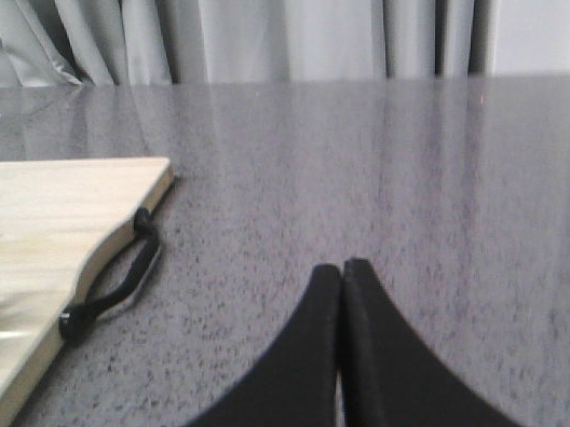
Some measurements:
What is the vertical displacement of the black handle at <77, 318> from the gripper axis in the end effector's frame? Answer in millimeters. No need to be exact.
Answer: down: 86
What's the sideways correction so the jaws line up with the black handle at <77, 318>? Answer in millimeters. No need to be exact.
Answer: left: 124
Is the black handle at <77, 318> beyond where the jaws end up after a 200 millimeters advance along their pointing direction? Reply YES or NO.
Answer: NO
